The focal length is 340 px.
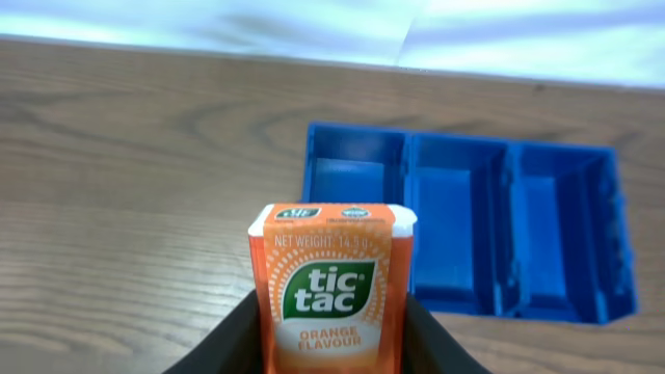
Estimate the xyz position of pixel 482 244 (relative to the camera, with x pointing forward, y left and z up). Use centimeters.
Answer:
(35.3, -16.6, -6.0)

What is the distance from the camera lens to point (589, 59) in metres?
0.378

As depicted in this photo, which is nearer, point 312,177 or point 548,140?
point 312,177

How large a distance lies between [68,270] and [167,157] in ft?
0.515

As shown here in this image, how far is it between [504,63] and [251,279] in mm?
383

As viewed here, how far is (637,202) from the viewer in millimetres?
401

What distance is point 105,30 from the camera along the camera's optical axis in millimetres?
413

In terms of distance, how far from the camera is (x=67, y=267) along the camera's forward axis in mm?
355

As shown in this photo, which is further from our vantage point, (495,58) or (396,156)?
(495,58)

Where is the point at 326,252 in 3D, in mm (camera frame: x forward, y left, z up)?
(67, 0, -13)

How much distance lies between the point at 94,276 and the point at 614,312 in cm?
50.9

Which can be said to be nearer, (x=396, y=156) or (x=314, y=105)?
(x=396, y=156)

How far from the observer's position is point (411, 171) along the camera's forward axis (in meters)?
0.310

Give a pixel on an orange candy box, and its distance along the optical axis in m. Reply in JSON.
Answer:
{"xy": [333, 275], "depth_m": 0.069}

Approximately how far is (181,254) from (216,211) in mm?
58

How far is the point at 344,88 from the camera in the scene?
16.73 inches

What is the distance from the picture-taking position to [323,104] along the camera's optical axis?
1.373ft

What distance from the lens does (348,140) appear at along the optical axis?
342mm
